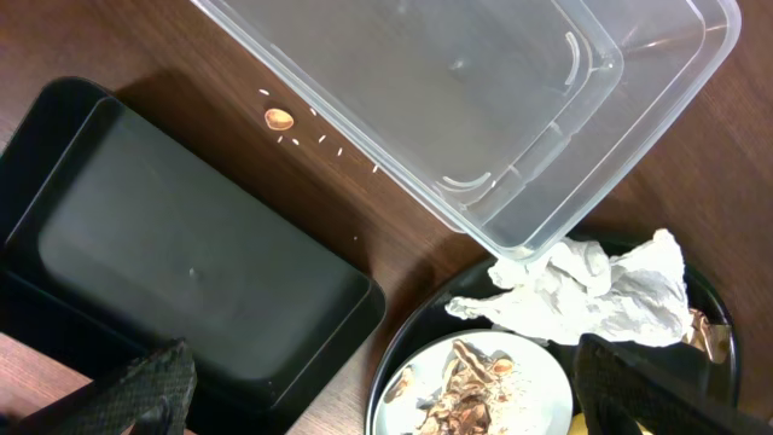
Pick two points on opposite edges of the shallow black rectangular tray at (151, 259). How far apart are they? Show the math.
Real span ≈ 18.0 cm
Edge pixels: (90, 376), (228, 181)
Span in pixels = √((228 − 90)² + (376 − 181)²) = 239 px
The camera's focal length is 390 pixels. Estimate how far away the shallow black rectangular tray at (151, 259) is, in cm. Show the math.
Distance from the camera = focal length × real span ÷ span in pixels = 390 × 18.0 ÷ 239 = 29.4 cm
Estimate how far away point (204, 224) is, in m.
0.310
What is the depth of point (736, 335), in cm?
37.2
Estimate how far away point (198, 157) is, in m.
0.295
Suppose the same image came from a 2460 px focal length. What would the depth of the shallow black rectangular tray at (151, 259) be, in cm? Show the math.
Distance from the camera = focal length × real span ÷ span in pixels = 2460 × 18.0 ÷ 239 = 185.3 cm
